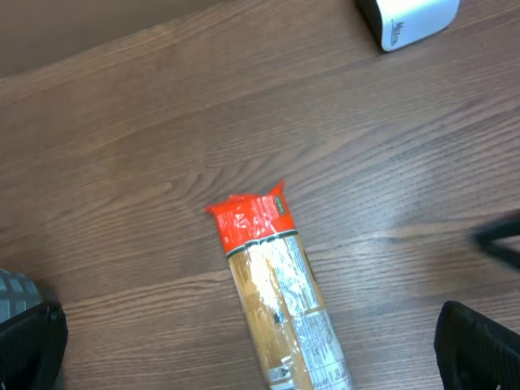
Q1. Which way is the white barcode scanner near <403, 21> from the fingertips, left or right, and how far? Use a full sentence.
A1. The left/right displacement of the white barcode scanner near <403, 21> relative to the tool tip is 0.176 meters right.

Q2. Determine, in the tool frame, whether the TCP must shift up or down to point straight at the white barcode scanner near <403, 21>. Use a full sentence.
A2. For pointing at the white barcode scanner near <403, 21>, the required vertical shift in the gripper's own frame is up.

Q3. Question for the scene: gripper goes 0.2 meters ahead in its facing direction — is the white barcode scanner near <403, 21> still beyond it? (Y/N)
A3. Y

